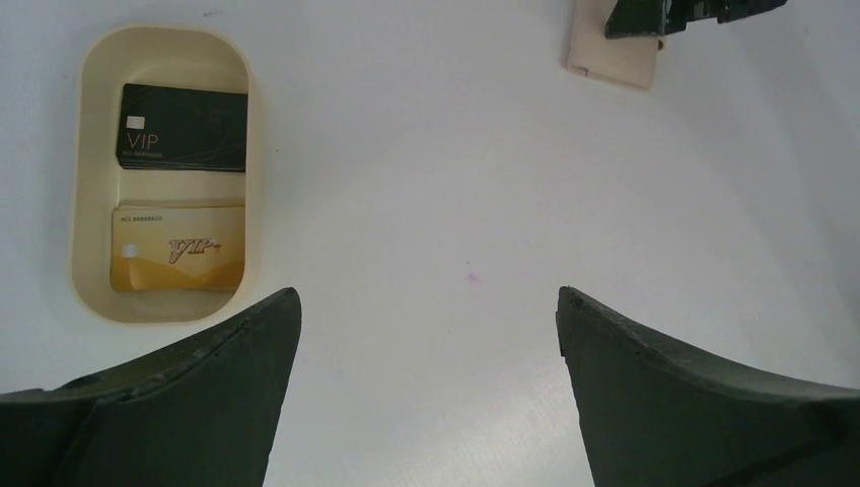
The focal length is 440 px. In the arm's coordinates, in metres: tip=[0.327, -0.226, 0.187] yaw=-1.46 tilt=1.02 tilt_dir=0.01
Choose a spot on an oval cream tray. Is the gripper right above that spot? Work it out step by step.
Oval cream tray: pixel (255, 152)
Spot straight below the gripper: (391, 300)
Offset right in the image ≈ -0.096 m
Offset up in the image ≈ 0.101 m
Image right, in the arm's axes = (cos(yaw), sin(yaw)) = (cos(-1.46), sin(-1.46)) = (0.111, -0.994)
Image up, in the arm's axes = (-sin(yaw), cos(yaw)) = (0.994, 0.111)
Move = offset right × image right + offset up × image up = -0.096 × (0.111, -0.994) + 0.101 × (0.994, 0.111) = (0.090, 0.107) m
New position = tip + move = (0.327, -0.226) + (0.090, 0.107) = (0.417, -0.119) m
Length of the move = √(0.090² + 0.107²) = 0.140 m
Lined up (within 0.02 m)? 0.140 ≥ 0.02, so no
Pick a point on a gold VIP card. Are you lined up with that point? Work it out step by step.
Gold VIP card: pixel (176, 249)
Spot straight below the gripper: (391, 300)
Offset right in the image ≈ -0.147 m
Offset up in the image ≈ 0.035 m
Image right, in the arm's axes = (cos(yaw), sin(yaw)) = (cos(-1.46), sin(-1.46)) = (0.111, -0.994)
Image up, in the arm's axes = (-sin(yaw), cos(yaw)) = (0.994, 0.111)
Move = offset right × image right + offset up × image up = -0.147 × (0.111, -0.994) + 0.035 × (0.994, 0.111) = (0.018, 0.150) m
New position = tip + move = (0.327, -0.226) + (0.018, 0.150) = (0.345, -0.076) m
Length of the move = √(0.018² + 0.150²) = 0.151 m
Lined up (within 0.02 m)? 0.151 ≥ 0.02, so no
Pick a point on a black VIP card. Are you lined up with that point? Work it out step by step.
Black VIP card: pixel (183, 127)
Spot straight below the gripper: (391, 300)
Offset right in the image ≈ -0.148 m
Offset up in the image ≈ 0.120 m
Image right, in the arm's axes = (cos(yaw), sin(yaw)) = (cos(-1.46), sin(-1.46)) = (0.111, -0.994)
Image up, in the arm's axes = (-sin(yaw), cos(yaw)) = (0.994, 0.111)
Move = offset right × image right + offset up × image up = -0.148 × (0.111, -0.994) + 0.120 × (0.994, 0.111) = (0.103, 0.160) m
New position = tip + move = (0.327, -0.226) + (0.103, 0.160) = (0.430, -0.066) m
Length of the move = √(0.103² + 0.160²) = 0.190 m
Lined up (within 0.02 m)? 0.190 ≥ 0.02, so no
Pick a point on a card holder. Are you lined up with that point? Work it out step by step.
Card holder: pixel (614, 57)
Spot straight below the gripper: (391, 300)
Offset right in the image ≈ 0.186 m
Offset up in the image ≈ 0.204 m
Image right, in the arm's axes = (cos(yaw), sin(yaw)) = (cos(-1.46), sin(-1.46)) = (0.111, -0.994)
Image up, in the arm's axes = (-sin(yaw), cos(yaw)) = (0.994, 0.111)
Move = offset right × image right + offset up × image up = 0.186 × (0.111, -0.994) + 0.204 × (0.994, 0.111) = (0.223, -0.162) m
New position = tip + move = (0.327, -0.226) + (0.223, -0.162) = (0.550, -0.388) m
Length of the move = √(0.223² + (-0.162)²) = 0.276 m
Lined up (within 0.02 m)? 0.276 ≥ 0.02, so no
